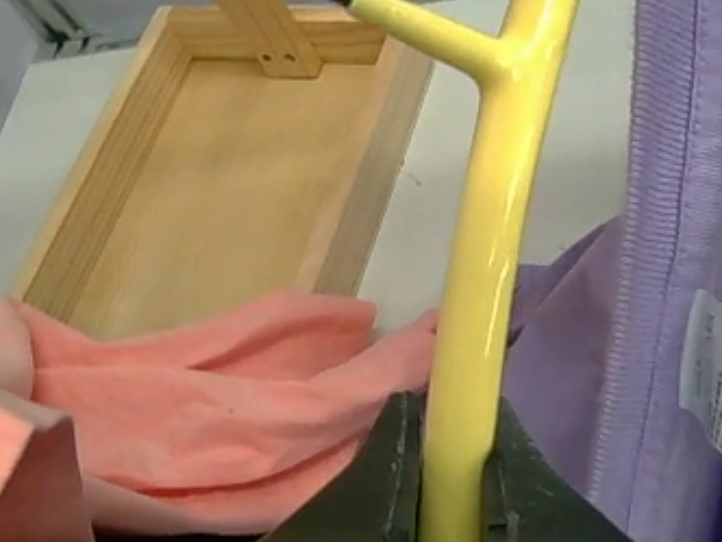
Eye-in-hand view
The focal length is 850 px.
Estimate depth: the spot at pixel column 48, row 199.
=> approximately 74.9 centimeters
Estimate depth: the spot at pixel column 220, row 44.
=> approximately 73.2 centimeters
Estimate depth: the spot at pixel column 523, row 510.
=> approximately 9.0 centimeters
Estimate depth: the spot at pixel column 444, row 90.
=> approximately 64.7 centimeters
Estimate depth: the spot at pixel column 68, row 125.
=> approximately 78.7 centimeters
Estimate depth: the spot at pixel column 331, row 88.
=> approximately 68.5 centimeters
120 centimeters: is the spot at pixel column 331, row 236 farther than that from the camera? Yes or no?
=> no
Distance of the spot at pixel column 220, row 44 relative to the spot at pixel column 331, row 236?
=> approximately 26.4 centimeters
